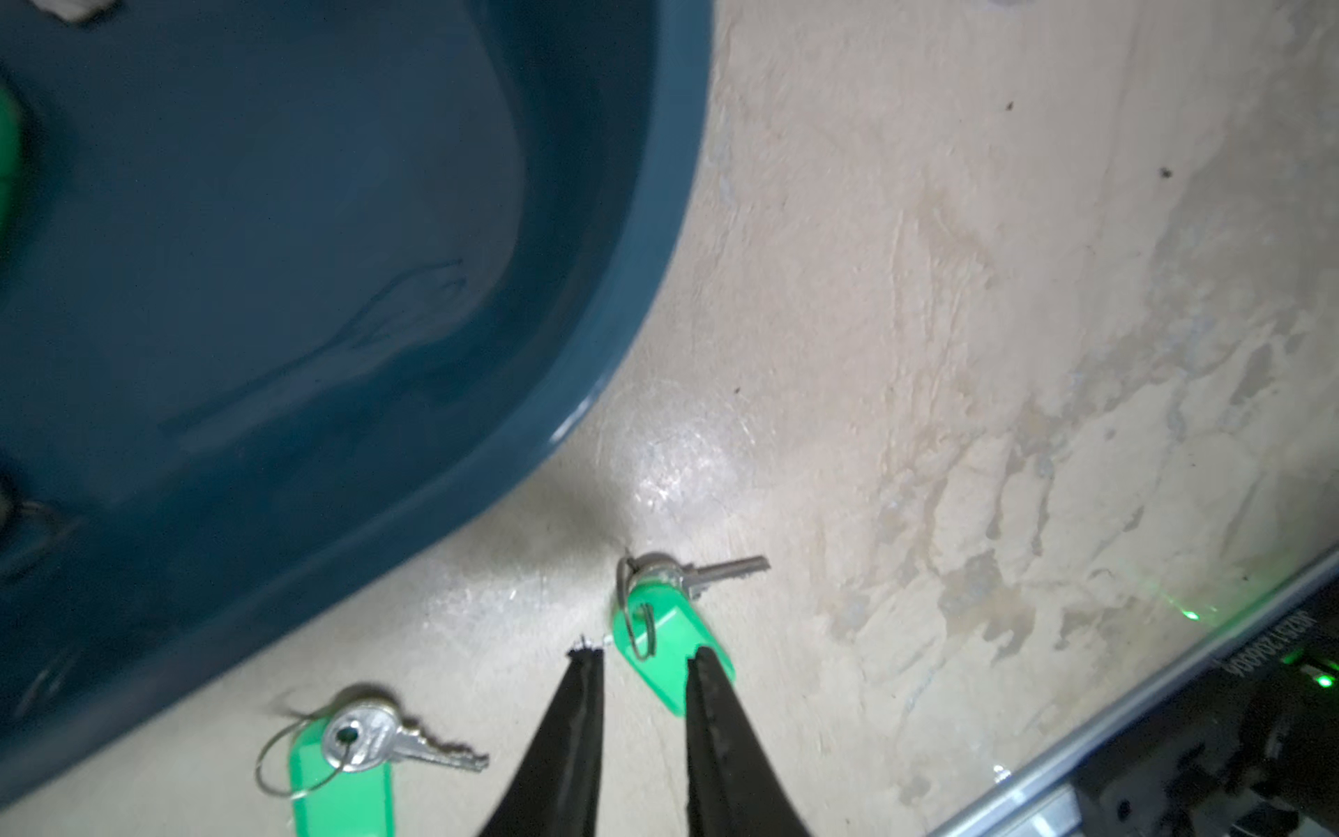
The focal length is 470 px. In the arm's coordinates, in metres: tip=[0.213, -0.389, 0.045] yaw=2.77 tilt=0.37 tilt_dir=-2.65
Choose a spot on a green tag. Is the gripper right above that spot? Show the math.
Green tag: pixel (681, 632)
Where the gripper would land: (628, 606)
Offset right in the picture ≈ 0.014 m
Offset up in the picture ≈ -0.009 m
Picture right, in the arm's axes = (cos(yaw), sin(yaw)) = (cos(2.77), sin(2.77)) = (-0.932, 0.363)
Picture up, in the arm's axes = (-sin(yaw), cos(yaw)) = (-0.363, -0.932)
Move = offset right × picture right + offset up × picture up = 0.014 × (-0.932, 0.363) + (-0.009) × (-0.363, -0.932) = (-0.010, 0.013) m
Target = tip + move = (0.213, -0.389) + (-0.010, 0.013) = (0.203, -0.376) m
Length of the move = √((-0.010)² + 0.013²) = 0.016 m
Lined up (within 0.02 m)? 0.016 < 0.02, so yes
